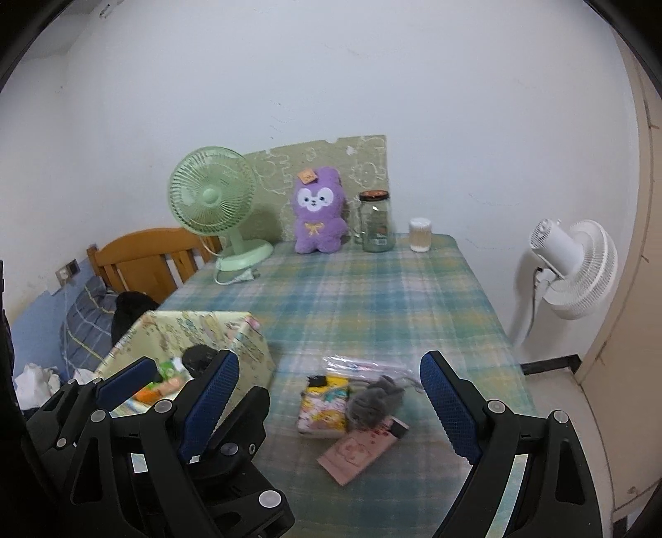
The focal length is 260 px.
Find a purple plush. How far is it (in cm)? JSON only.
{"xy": [318, 211], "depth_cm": 60.1}
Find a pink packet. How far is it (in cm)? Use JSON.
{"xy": [355, 450], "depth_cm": 21.3}
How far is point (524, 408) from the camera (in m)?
0.206
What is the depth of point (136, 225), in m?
0.817
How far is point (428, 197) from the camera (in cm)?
62.2
